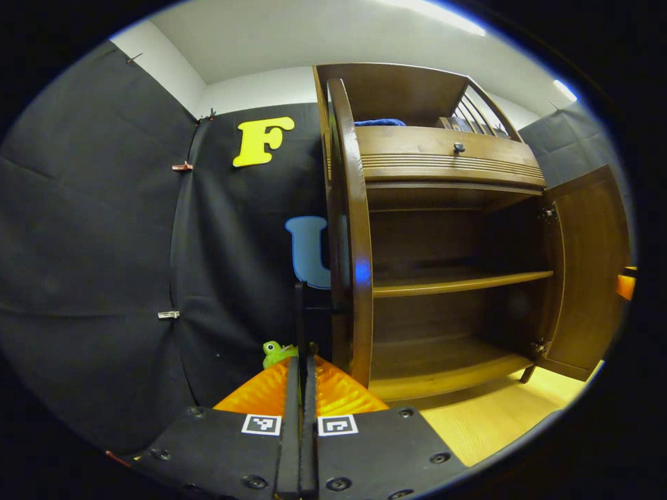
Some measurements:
Question: What is the distance between pixel column 401, row 130 and the green toy frog at pixel column 276, row 352, measured point to point?
Answer: 665 mm

Question: I want to know how far the green toy frog at pixel column 276, row 352 is from the camera.
Answer: 489 mm

Question: Looking at this photo, what's the depth of pixel column 320, row 201?
Answer: 875 mm

Question: Guess how far pixel column 245, row 349 is from the lens.
Answer: 827 mm

Question: In terms of distance from the camera, does pixel column 134, row 226 exceed pixel column 235, row 366?
Answer: no

Question: Guess how far pixel column 401, row 130 is from the lens.
Answer: 411 mm

